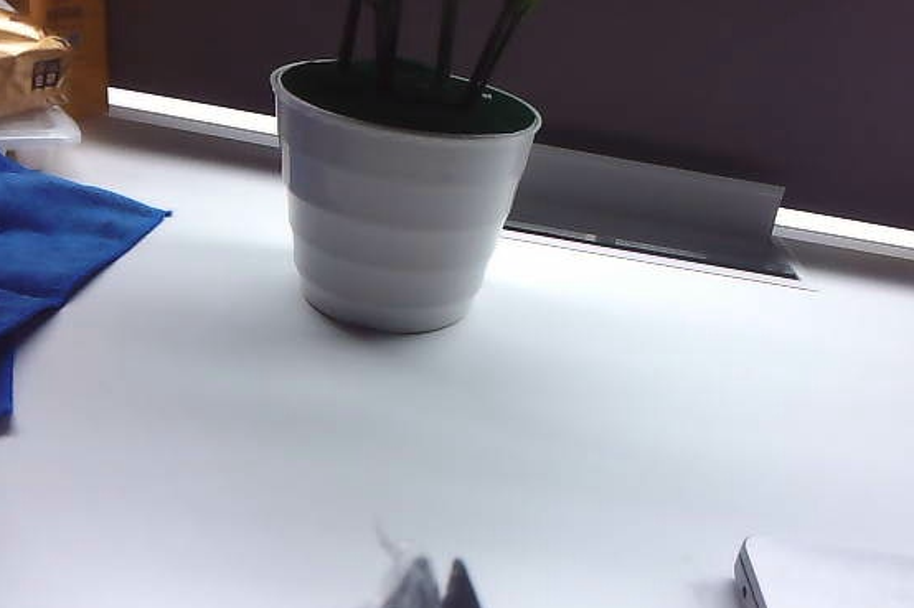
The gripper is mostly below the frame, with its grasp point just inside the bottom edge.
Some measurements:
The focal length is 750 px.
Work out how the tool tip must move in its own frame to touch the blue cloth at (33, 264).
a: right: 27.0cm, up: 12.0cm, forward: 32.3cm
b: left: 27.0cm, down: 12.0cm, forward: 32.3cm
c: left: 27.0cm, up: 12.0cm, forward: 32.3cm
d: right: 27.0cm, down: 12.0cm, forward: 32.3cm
b
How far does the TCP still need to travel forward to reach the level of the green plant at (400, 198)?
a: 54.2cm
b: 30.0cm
b
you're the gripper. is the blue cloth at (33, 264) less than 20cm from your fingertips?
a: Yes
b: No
b
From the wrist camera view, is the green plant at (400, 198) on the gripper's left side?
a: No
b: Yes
b
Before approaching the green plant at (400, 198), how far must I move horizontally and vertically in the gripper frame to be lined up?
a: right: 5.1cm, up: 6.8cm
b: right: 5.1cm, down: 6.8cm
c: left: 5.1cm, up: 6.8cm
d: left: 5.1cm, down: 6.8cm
d
